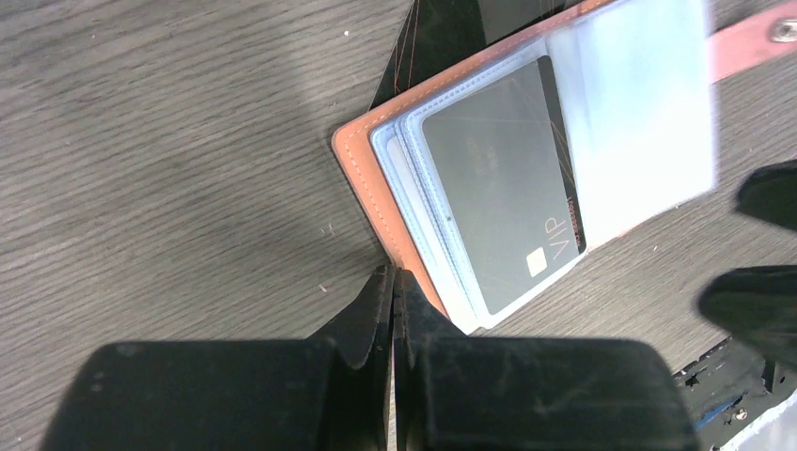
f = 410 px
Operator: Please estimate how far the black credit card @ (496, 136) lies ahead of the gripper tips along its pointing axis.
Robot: 0.033 m
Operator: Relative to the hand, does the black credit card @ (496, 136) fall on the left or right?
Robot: right
